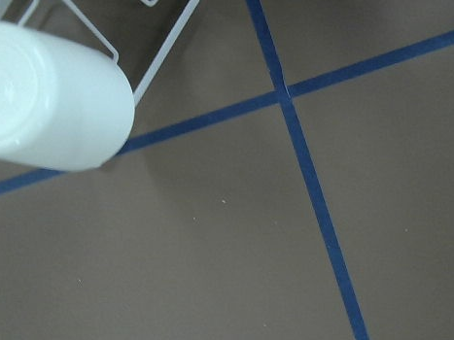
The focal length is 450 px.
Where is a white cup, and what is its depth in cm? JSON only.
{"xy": [21, 95], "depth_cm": 18.1}
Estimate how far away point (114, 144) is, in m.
0.247
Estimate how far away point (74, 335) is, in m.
0.348
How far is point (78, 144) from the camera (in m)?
0.217
